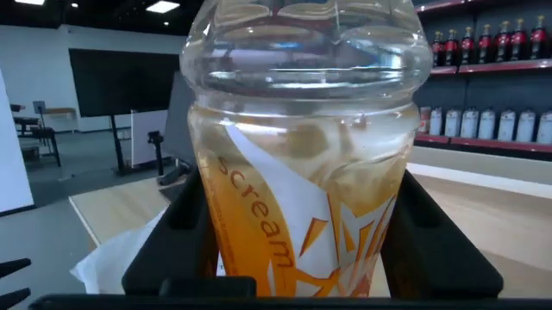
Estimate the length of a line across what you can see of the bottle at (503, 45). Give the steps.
Actual size ≈ 20.0 cm
Edge pixels: (503, 21), (503, 60)
Apparent size = 60 − 21 = 39 px
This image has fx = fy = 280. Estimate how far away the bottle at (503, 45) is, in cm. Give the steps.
Depth = focal length × actual size / apparent size = 280 × 20.0 / 39 = 143.6 cm
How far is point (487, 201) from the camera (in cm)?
47.8
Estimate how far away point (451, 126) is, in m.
1.658
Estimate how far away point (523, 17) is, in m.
1.388
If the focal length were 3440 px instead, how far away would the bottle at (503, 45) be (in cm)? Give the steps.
Depth = focal length × actual size / apparent size = 3440 × 20.0 / 39 = 1764.1 cm
